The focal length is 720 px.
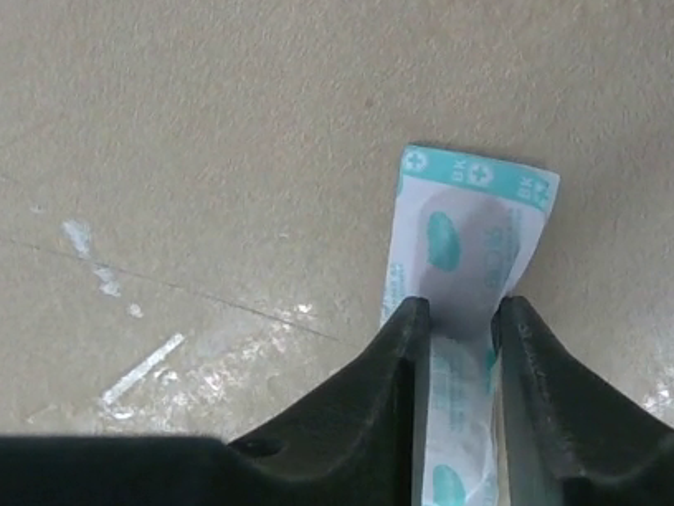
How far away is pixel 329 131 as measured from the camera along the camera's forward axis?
0.150 m

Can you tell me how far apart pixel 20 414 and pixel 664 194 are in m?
0.153

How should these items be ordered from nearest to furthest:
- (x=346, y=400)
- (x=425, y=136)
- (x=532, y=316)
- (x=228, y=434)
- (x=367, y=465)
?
(x=367, y=465)
(x=346, y=400)
(x=532, y=316)
(x=425, y=136)
(x=228, y=434)

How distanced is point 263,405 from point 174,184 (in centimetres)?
5.3

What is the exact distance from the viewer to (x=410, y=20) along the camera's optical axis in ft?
0.464

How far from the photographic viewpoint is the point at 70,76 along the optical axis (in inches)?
6.27

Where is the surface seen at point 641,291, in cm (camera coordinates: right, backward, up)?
(6.4, -14.3, -0.8)

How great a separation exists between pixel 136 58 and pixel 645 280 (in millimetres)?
115

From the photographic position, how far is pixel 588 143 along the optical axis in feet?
0.456

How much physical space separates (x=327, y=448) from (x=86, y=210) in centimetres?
10.9

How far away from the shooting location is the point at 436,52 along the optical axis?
14.2 centimetres

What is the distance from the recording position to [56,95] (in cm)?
16.1

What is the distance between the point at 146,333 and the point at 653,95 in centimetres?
12.0

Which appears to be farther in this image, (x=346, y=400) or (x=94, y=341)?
(x=94, y=341)

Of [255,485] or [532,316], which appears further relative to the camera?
[532,316]

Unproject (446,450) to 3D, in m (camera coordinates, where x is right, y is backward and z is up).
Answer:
(0.024, -0.153, -0.042)

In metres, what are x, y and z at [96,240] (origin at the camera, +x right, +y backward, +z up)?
(-0.051, -0.167, 0.003)

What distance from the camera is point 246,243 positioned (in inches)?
6.29

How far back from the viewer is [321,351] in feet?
0.532

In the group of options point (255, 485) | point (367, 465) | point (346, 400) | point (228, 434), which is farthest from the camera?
point (228, 434)

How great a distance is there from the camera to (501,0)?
5.38 inches

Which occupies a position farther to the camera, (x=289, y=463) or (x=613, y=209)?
(x=613, y=209)

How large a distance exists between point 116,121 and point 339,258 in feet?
0.178
